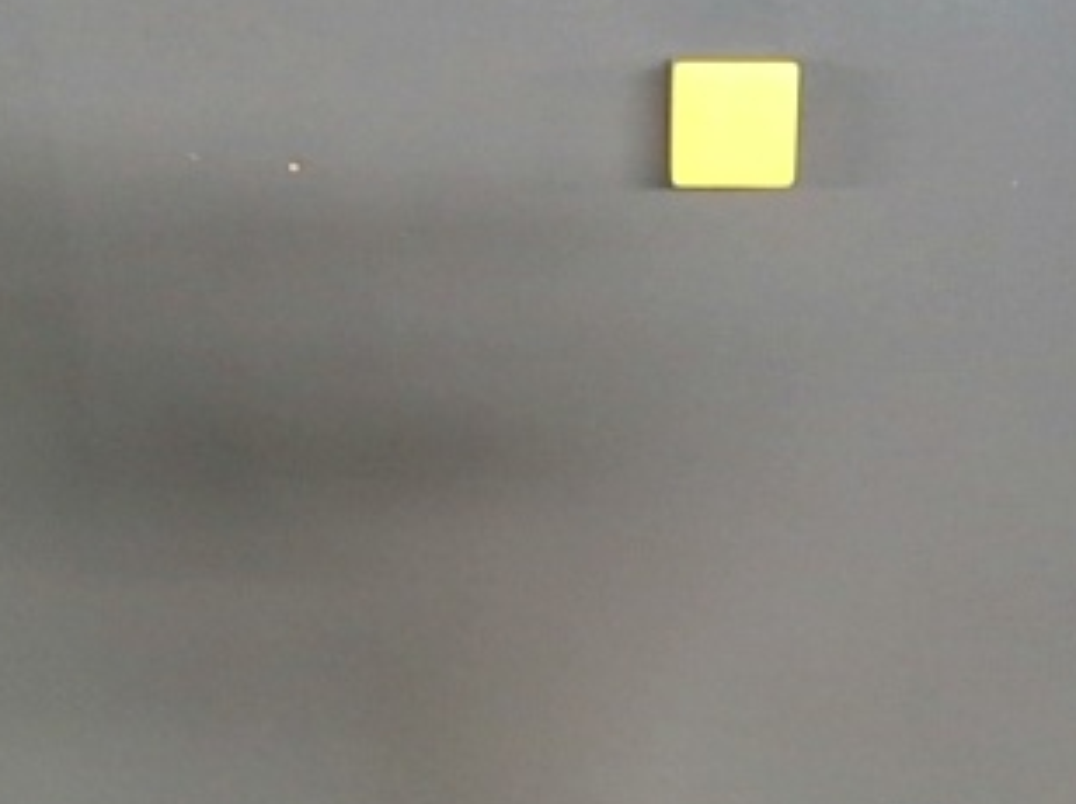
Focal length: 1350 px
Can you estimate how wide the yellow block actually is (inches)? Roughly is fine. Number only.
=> 2
